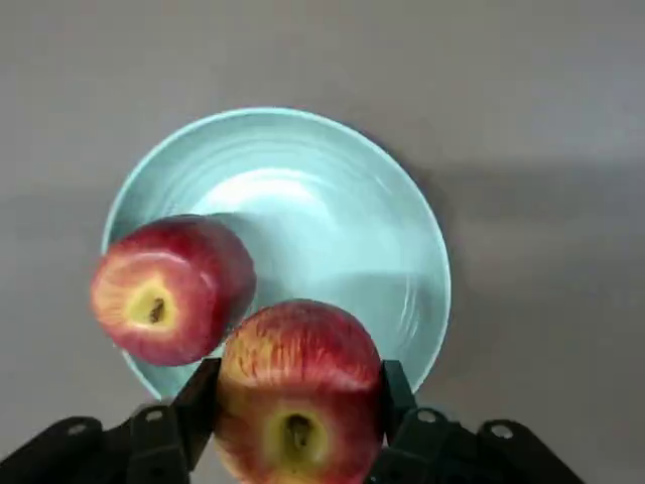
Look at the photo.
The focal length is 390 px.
the plate camera distance	23 cm
width of the apple at (175, 281)	6 cm
the apple at (175, 281) distance from viewpoint	17 cm
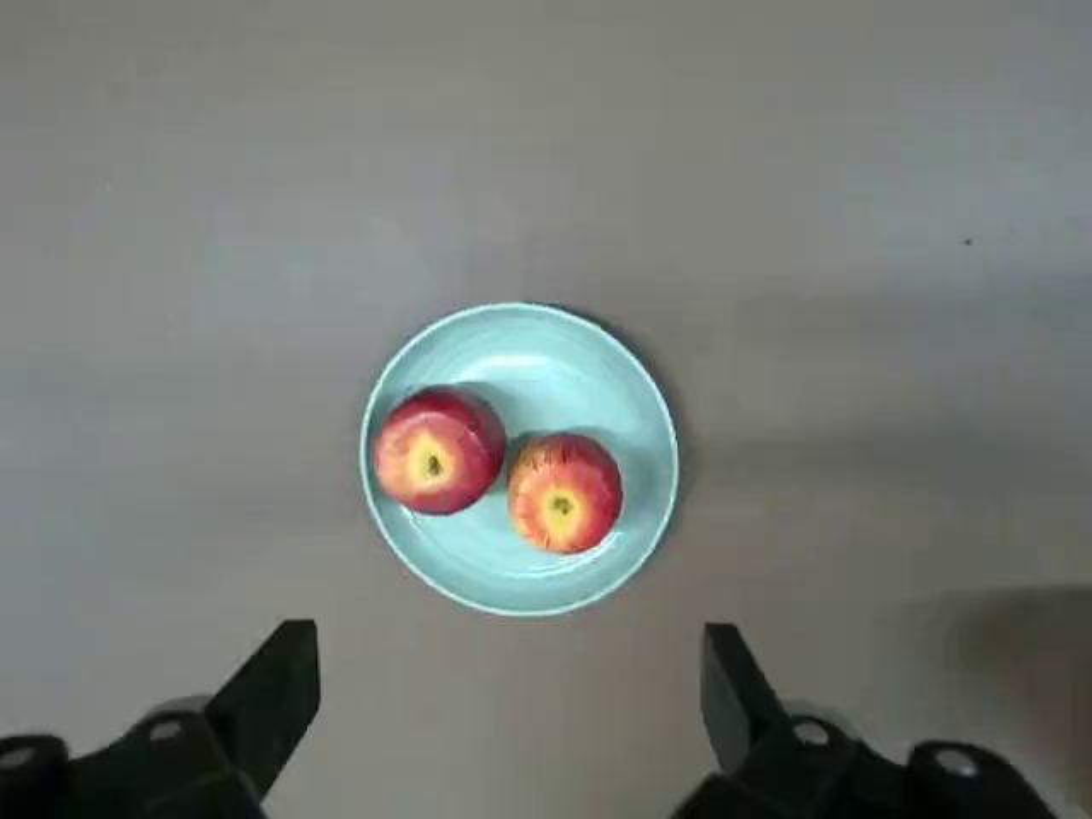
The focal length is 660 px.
the plate camera distance	42 cm
width of the plate	20 cm
the apple at (567, 478) distance from viewpoint	37 cm
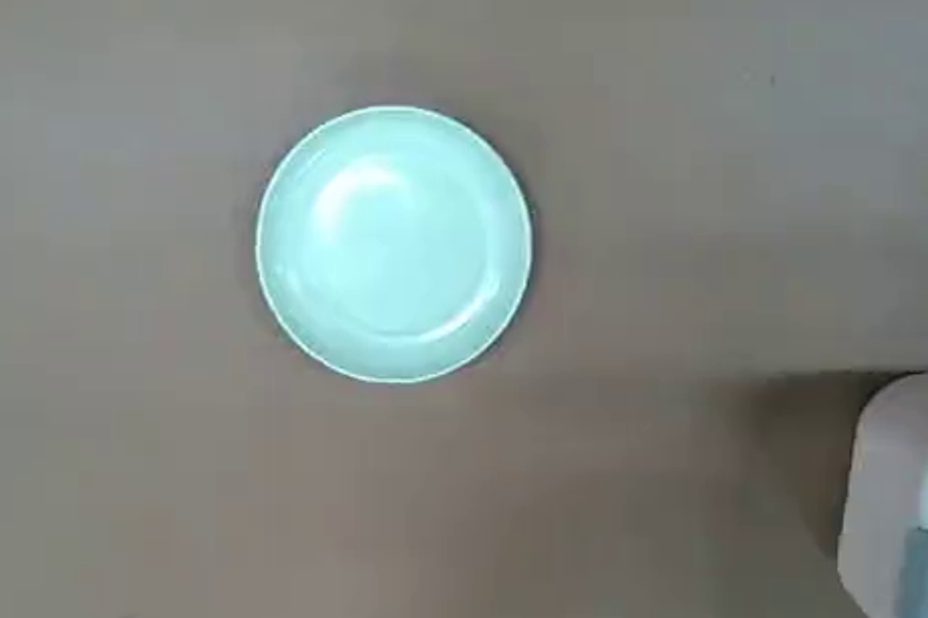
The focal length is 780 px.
the plate at (393, 218) camera distance	58 cm
